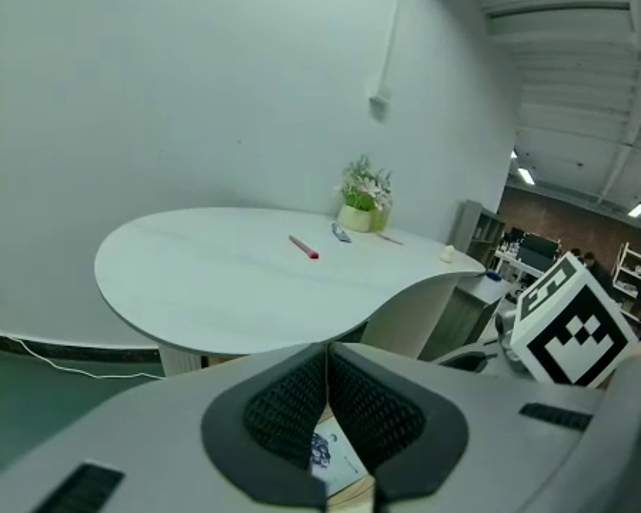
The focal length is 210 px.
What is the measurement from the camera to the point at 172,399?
5.7 centimetres

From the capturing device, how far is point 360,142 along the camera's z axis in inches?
33.92

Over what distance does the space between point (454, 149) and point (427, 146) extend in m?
0.308

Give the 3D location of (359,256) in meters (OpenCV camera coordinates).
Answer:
(0.096, 0.000, 0.532)

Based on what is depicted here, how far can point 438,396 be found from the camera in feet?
0.199

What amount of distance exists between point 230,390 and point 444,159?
151.5cm

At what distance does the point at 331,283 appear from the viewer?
1.217 feet

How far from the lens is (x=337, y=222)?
0.839 metres

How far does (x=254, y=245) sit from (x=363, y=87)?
2.699 ft

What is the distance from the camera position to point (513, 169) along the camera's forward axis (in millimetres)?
3424

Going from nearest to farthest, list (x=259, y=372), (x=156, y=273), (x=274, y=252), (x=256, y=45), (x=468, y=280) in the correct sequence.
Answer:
1. (x=259, y=372)
2. (x=156, y=273)
3. (x=274, y=252)
4. (x=256, y=45)
5. (x=468, y=280)

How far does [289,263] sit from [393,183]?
86.6 centimetres

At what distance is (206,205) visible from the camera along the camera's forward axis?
0.692 m

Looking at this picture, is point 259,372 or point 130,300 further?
point 130,300

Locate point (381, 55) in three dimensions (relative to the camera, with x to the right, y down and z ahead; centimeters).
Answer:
(27.7, -89.6, 71.2)

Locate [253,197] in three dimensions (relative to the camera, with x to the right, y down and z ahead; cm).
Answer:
(-24.9, -21.4, 76.1)

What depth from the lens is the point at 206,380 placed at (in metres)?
0.071

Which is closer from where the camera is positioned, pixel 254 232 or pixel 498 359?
pixel 498 359

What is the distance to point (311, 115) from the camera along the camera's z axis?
721 mm

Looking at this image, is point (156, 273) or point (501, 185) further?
point (501, 185)

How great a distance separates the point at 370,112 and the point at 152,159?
876 millimetres

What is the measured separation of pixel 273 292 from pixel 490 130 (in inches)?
81.28

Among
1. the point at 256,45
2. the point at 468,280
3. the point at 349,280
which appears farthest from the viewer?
the point at 468,280
